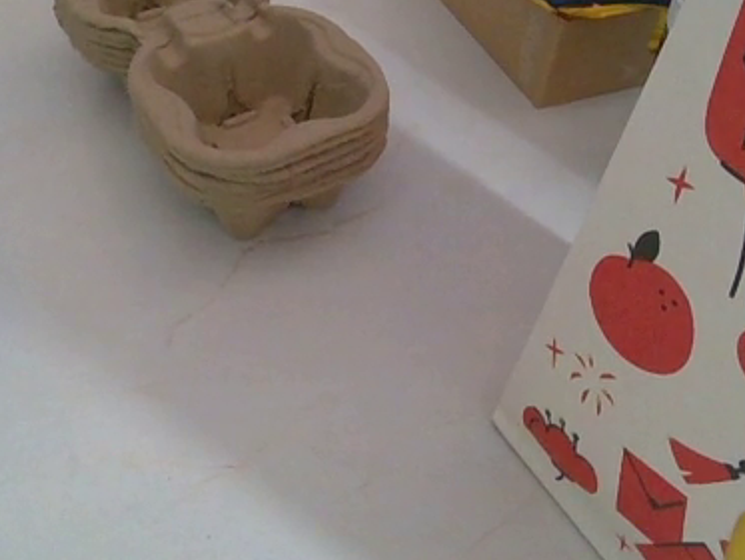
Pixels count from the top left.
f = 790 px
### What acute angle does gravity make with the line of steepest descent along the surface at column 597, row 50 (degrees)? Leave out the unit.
2

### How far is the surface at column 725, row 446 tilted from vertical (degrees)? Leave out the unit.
0

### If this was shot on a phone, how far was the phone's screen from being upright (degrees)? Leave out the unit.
50

